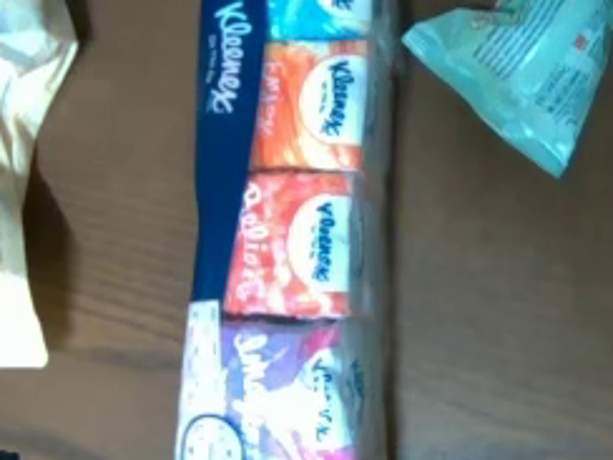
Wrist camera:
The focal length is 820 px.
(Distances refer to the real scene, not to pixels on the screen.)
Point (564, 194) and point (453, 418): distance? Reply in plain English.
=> My estimate is 10.7 centimetres.
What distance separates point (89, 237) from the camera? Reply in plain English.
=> Its depth is about 39.3 centimetres.
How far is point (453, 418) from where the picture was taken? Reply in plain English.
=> Estimated at 34.3 centimetres.
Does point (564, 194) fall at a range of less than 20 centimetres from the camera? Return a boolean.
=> False
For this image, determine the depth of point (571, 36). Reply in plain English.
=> The depth is 31.7 centimetres.
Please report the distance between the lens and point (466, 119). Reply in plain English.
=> Roughly 35.9 centimetres.
